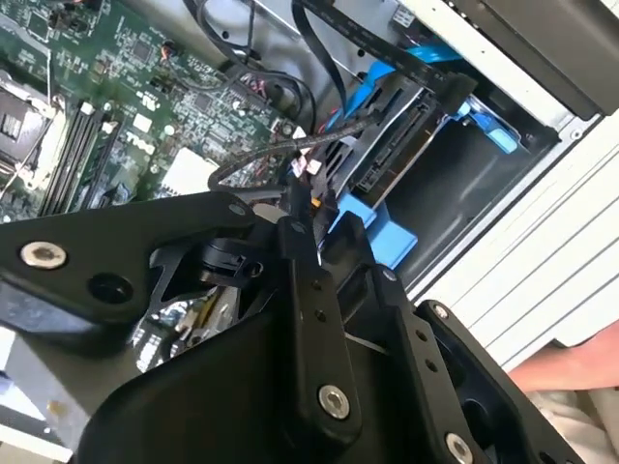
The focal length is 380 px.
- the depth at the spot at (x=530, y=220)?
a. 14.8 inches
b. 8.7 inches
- a
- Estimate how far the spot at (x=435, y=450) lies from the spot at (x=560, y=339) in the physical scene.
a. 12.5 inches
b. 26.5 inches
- b
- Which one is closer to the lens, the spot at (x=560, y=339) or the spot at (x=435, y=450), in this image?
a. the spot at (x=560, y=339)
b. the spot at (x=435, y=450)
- b
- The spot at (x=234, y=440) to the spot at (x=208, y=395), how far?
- 0.3 inches
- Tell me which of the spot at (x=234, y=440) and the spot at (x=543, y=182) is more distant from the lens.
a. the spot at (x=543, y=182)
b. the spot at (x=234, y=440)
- a
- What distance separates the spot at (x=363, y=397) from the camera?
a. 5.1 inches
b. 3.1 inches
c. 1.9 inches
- b
